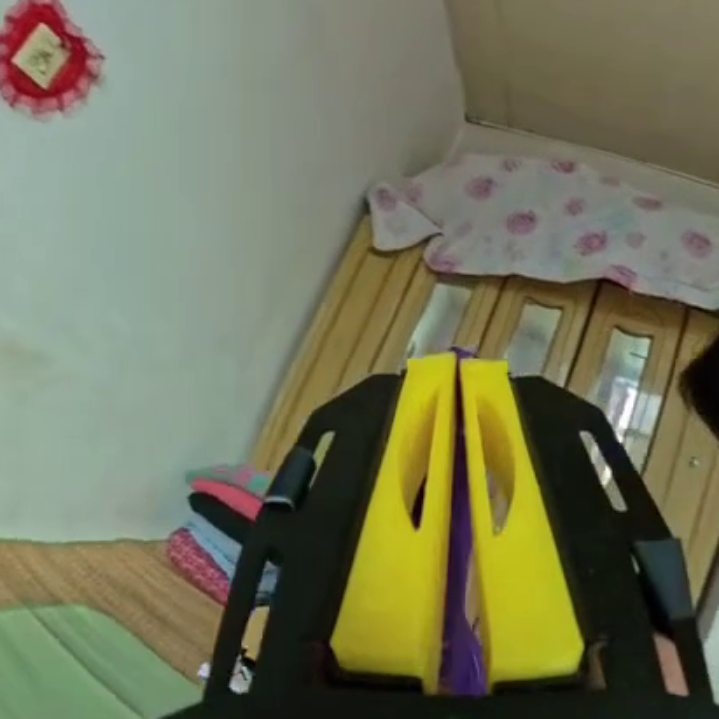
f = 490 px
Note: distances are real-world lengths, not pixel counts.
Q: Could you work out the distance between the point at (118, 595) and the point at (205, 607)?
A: 29cm
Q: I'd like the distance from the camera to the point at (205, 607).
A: 144cm
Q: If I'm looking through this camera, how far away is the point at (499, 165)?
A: 223cm
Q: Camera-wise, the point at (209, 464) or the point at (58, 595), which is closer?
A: The point at (58, 595)
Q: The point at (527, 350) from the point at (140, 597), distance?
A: 170cm
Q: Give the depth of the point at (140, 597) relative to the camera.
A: 133cm
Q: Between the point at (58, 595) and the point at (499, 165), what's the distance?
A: 242cm
